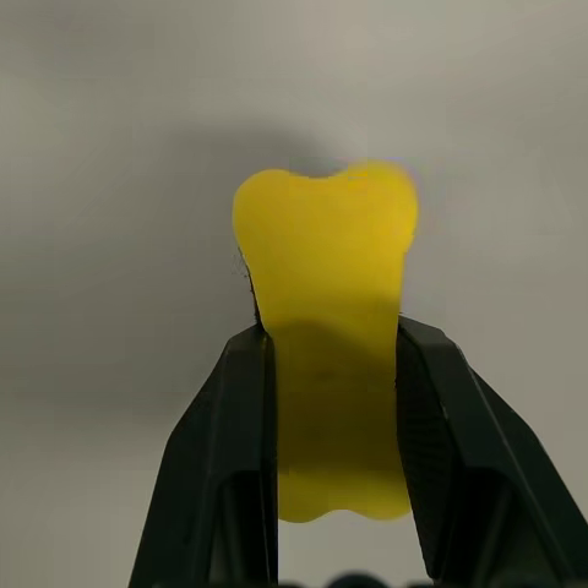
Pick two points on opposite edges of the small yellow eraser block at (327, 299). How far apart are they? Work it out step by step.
Actual size ≈ 6.0 cm
Edge pixels: (324, 177), (333, 510)
Size in the image = sqrt((333 - 324)^2 + (510 - 177)^2) = 333 px
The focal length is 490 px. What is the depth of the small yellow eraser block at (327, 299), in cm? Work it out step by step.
Depth = focal length * actual size / size in the image = 490 * 6.0 / 333 = 8.8 cm
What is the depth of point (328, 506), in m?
0.087
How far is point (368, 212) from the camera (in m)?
0.085
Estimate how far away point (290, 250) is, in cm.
8.5
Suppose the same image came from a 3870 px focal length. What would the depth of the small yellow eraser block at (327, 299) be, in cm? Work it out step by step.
Depth = focal length * actual size / size in the image = 3870 * 6.0 / 333 = 69.7 cm
